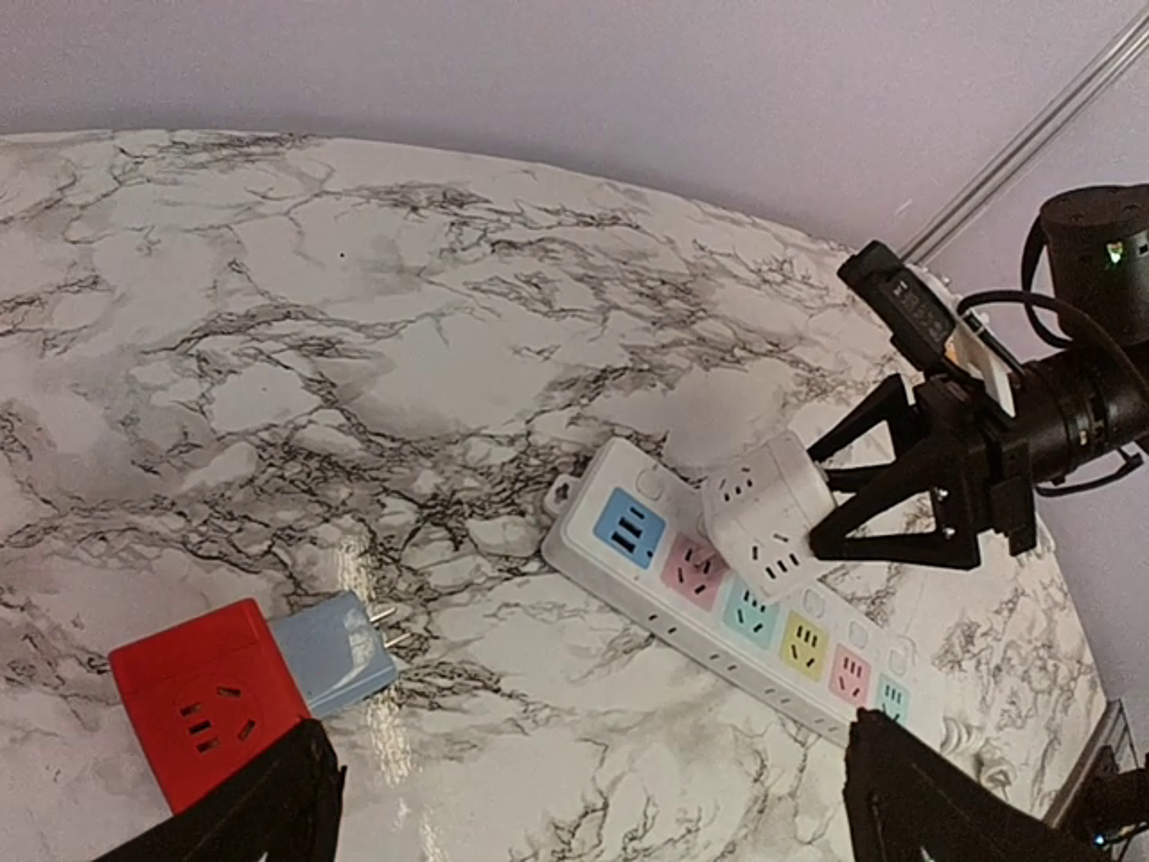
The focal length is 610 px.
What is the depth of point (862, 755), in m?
0.085
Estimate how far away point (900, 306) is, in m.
0.217
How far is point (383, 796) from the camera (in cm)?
21.5
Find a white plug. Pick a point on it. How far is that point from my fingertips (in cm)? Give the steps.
Where the fingertips would meet: pixel (591, 758), depth ≈ 9.3 cm
White plug: pixel (763, 503), depth ≈ 25.9 cm
Ahead = object depth − fingertip depth = 25.9 − 9.3 = 16.6 cm
Right of the fingertips ≈ 7.7 cm
Down from the fingertips ≈ -2.6 cm
Total distance = √(ahead² + right² + down²) = √(16.6² + 7.7² + (-2.6)²) = 18.5 cm
